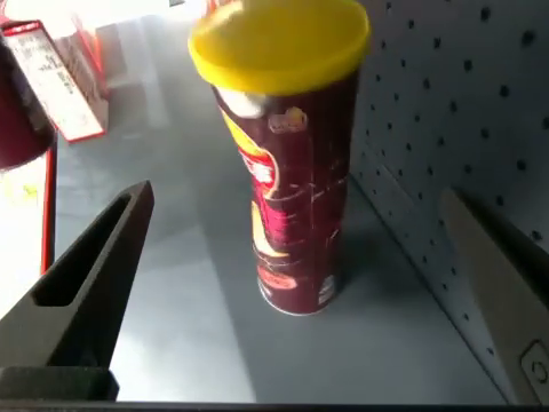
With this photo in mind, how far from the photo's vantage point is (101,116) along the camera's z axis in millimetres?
439

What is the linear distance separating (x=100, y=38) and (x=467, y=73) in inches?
22.15

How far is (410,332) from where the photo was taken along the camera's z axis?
273 millimetres

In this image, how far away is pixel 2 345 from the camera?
0.068 m

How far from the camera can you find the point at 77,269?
0.087 metres

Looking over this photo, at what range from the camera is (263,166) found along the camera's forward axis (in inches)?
6.49

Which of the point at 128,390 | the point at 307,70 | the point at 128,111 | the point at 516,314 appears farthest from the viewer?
the point at 128,111

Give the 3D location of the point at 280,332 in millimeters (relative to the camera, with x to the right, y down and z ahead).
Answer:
(5, 94, 281)

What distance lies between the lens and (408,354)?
263 millimetres

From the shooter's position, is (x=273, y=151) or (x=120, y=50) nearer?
(x=273, y=151)

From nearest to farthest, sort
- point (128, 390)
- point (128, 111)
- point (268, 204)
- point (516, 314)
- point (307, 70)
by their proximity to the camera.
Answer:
point (516, 314) → point (307, 70) → point (268, 204) → point (128, 390) → point (128, 111)

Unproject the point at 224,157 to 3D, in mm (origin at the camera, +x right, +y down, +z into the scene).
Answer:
(-53, -52, 399)

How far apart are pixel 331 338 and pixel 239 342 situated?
0.222ft

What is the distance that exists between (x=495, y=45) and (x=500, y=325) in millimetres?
159

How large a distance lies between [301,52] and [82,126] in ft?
1.230

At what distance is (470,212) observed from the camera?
10.2cm

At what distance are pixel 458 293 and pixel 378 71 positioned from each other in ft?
0.588

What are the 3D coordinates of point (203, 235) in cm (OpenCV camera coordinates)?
(-6.5, 2.6, 34.0)

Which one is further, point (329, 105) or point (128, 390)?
point (128, 390)

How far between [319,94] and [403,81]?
6.49 inches

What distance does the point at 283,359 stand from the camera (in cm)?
26.9

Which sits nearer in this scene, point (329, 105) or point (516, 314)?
point (516, 314)

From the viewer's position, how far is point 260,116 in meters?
0.141
